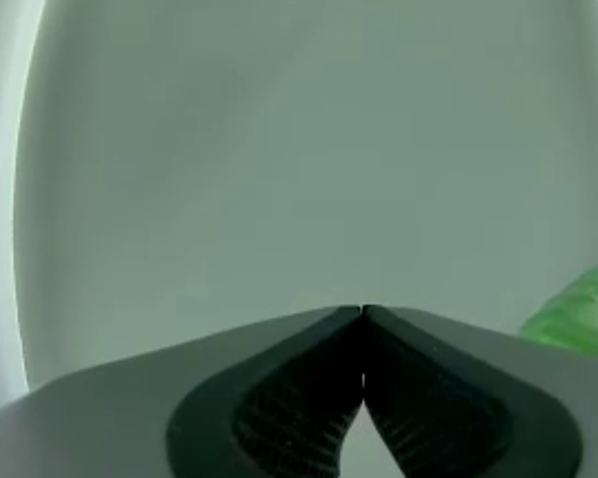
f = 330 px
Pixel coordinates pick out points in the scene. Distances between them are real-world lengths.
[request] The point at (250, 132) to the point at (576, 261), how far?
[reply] About 38.1 cm
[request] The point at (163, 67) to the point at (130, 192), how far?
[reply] About 13.3 cm
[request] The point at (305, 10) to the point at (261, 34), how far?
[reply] About 5.4 cm
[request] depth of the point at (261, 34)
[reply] About 30.1 cm
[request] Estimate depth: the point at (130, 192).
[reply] About 33.7 cm
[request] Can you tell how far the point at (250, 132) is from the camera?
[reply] About 31.7 cm
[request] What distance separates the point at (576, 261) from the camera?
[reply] About 30.5 cm
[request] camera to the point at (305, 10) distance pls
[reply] About 29.3 cm
